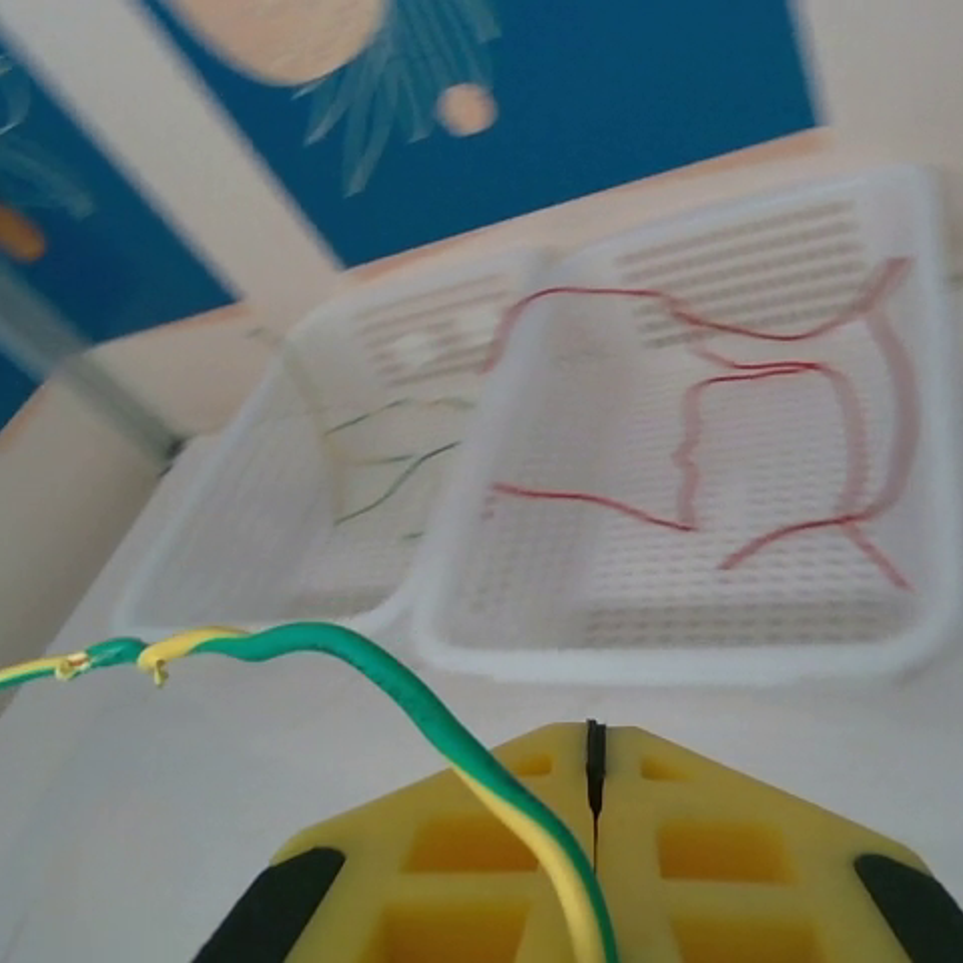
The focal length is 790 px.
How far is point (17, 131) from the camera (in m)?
0.648
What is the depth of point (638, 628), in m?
0.465
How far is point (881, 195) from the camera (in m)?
0.488
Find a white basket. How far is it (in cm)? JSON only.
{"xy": [546, 590], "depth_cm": 48.2}
